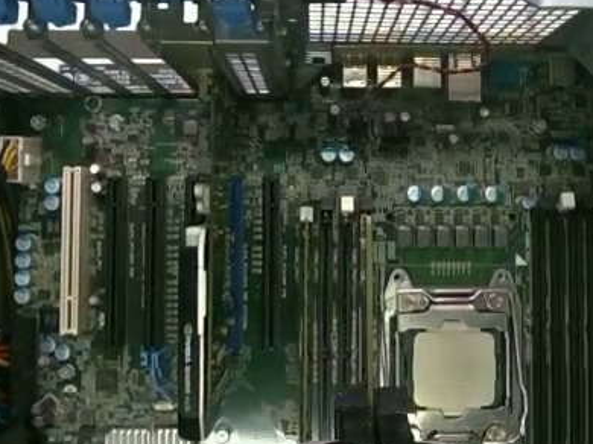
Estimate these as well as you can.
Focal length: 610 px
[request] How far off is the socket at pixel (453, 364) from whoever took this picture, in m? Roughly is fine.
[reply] 0.32 metres
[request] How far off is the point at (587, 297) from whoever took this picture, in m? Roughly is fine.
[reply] 0.32 metres
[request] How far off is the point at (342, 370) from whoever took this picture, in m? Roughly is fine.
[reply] 0.32 metres
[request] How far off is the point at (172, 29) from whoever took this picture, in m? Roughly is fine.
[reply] 0.22 metres
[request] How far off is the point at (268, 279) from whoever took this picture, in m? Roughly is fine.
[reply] 0.32 metres
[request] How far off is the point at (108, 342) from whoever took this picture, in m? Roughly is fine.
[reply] 0.32 metres
